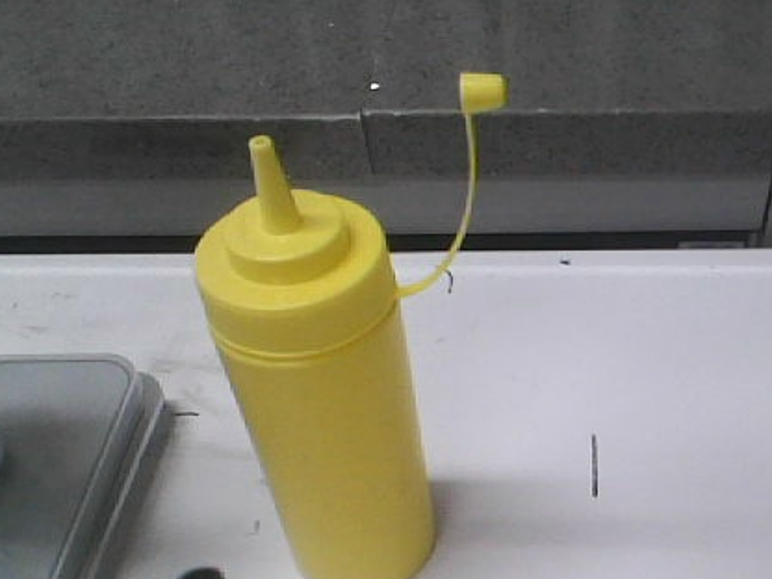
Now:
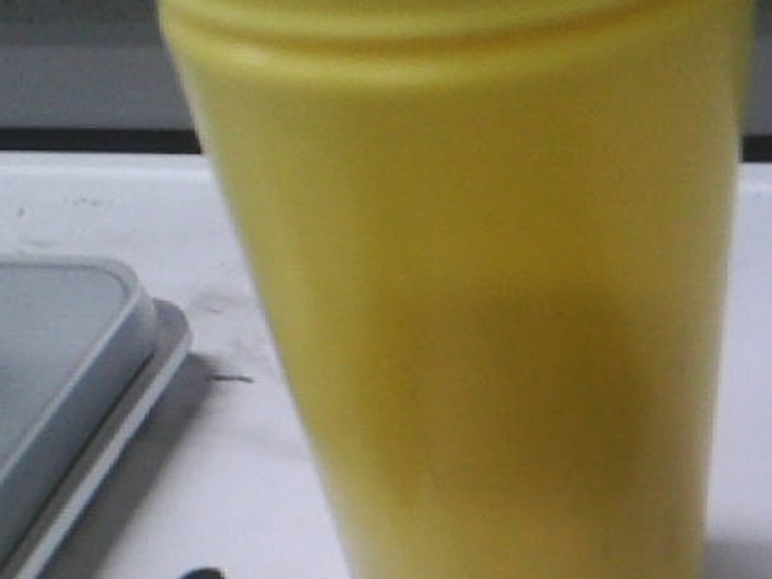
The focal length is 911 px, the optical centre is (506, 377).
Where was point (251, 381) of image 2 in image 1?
[197, 414]
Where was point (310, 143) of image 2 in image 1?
[265, 386]
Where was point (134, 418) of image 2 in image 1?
[142, 445]
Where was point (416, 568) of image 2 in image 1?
[304, 506]
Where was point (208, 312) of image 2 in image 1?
[163, 373]
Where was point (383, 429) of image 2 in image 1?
[290, 459]
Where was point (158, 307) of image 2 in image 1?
[142, 378]
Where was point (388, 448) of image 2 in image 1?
[292, 465]
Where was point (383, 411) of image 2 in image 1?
[289, 453]
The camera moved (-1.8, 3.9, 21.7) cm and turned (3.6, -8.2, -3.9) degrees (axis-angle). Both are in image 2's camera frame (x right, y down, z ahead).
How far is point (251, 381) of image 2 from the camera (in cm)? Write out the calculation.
Same point in image 1: (197, 414)
Lens distortion: small
Corrected for the turn = (197, 414) rotated by (-3.6, 8.2, 3.9) degrees = (332, 453)
Parallax in x = 332 - 251 = 81 px
Pixels from centre = 332 - 506 = -174 px
Depth = (focal length × move right - pixels from centre × move ahead) / parallax = (911 × (-1.8) - (-174) × 21.7) / 81 = (-1639.8 - (-3775.8)) / 81 = 2136 / 81 = 26.4 cm
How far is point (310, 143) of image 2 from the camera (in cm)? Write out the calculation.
Same point in image 1: (265, 386)
Lens distortion: small
Corrected for the turn = (265, 386) rotated by (-3.6, 8.2, 3.9) degrees = (398, 431)
Parallax in y = 431 - 143 = 288 px
Pixels from centre = 431 - 377 = 54 px
Depth = (focal length × move down - pixels from centre × move ahead) / parallax = (911 × 3.9 - 54 × 21.7) / 288 = (3552.9 - 1171.8) / 288 = 2381.1 / 288 = 8.3 cm
